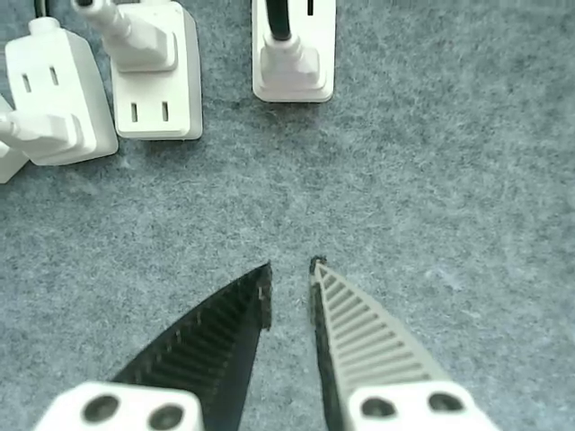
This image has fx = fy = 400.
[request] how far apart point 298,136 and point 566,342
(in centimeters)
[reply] I'd say 14.2 cm.
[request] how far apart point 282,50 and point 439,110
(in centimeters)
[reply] I'd say 7.9 cm.
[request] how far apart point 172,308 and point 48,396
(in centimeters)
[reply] I'd say 8.5 cm.
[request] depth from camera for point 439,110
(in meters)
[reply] About 0.159 m from the camera.
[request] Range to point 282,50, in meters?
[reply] It's roughly 0.108 m from the lens.
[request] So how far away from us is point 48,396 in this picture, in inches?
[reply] It's roughly 8.1 in from the lens.
